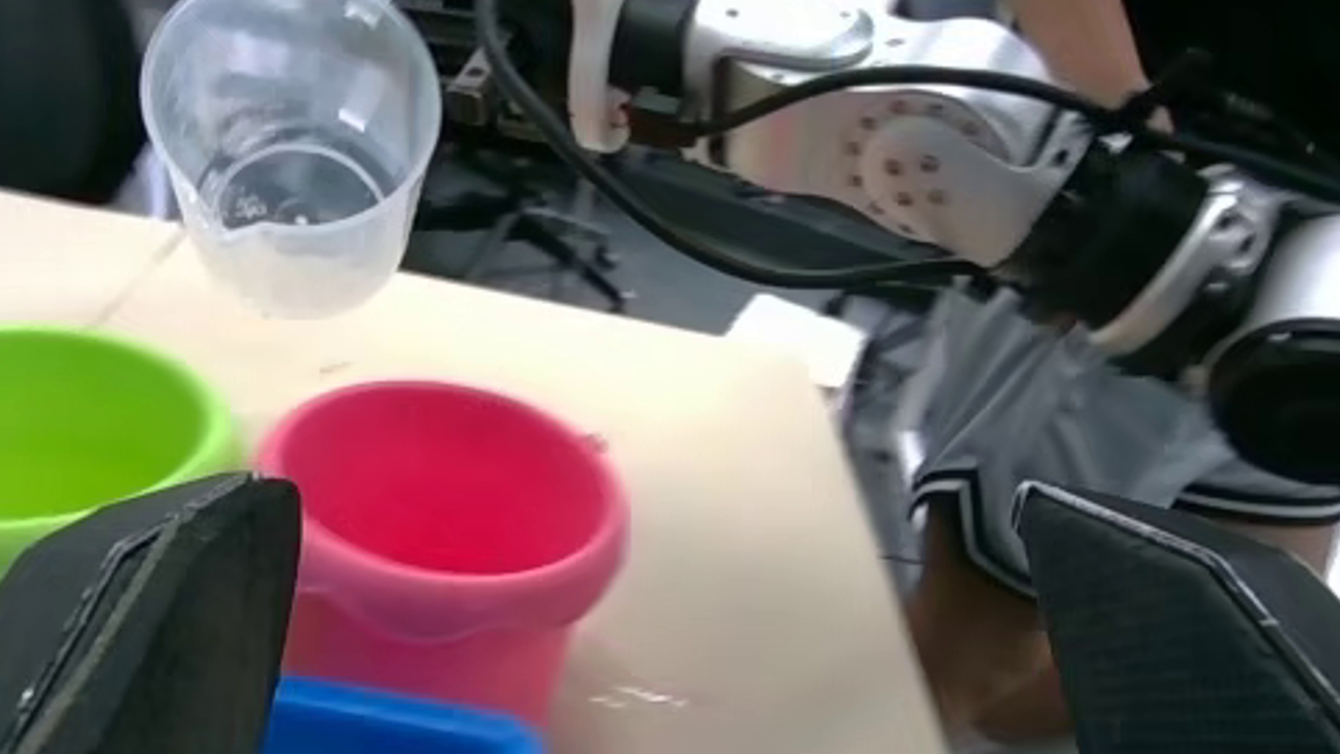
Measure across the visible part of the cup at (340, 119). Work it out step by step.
True size ≈ 9.3 cm
Opposite edges: (174, 187), (437, 80)
Size in pixels = √((437 − 174)² + (187 − 80)²) = 284 px
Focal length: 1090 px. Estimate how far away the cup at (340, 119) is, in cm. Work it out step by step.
Depth = focal length × true size / size in pixels = 1090 × 9.3 / 284 = 35.7 cm
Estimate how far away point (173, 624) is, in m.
0.070
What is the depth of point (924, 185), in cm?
35.1
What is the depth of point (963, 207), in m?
0.350
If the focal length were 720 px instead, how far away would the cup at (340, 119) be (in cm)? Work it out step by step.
Depth = focal length × true size / size in pixels = 720 × 9.3 / 284 = 23.6 cm
